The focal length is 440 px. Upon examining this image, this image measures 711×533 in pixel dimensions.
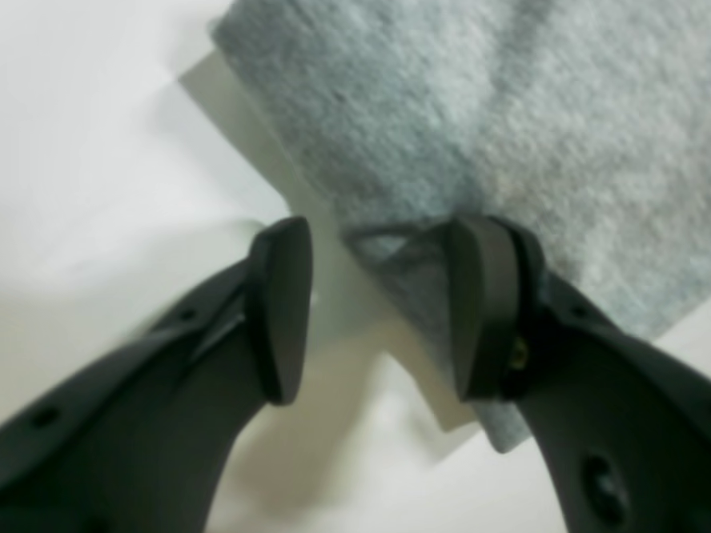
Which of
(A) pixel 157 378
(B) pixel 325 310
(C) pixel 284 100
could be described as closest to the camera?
(A) pixel 157 378

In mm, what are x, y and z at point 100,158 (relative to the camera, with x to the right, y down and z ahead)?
(-73, -31, 131)

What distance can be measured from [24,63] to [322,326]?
11.2 cm

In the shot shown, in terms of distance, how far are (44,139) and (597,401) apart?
0.502 feet

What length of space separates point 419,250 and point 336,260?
0.038 metres

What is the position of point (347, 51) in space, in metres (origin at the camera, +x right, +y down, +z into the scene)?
(-0.002, -0.051, 0.104)

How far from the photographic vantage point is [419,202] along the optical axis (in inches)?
4.28

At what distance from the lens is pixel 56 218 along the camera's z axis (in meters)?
0.133

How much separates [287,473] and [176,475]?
8.5 centimetres

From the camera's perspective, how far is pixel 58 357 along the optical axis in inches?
5.33

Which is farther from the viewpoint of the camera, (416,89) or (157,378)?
(416,89)

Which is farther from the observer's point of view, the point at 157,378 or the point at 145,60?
the point at 145,60

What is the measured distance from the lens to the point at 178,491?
7.4 centimetres

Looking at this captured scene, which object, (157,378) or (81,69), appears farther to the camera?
(81,69)

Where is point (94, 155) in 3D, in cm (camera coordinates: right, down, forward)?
(-7.4, -3.2, 13.1)

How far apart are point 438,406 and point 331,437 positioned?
38 mm

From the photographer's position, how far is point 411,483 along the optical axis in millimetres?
149

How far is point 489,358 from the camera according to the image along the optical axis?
0.265 ft

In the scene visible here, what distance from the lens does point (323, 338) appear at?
145mm

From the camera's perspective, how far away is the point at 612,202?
0.398 feet

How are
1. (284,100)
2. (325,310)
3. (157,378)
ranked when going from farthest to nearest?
(325,310)
(284,100)
(157,378)

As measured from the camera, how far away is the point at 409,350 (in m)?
0.145

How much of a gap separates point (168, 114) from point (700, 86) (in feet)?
0.523
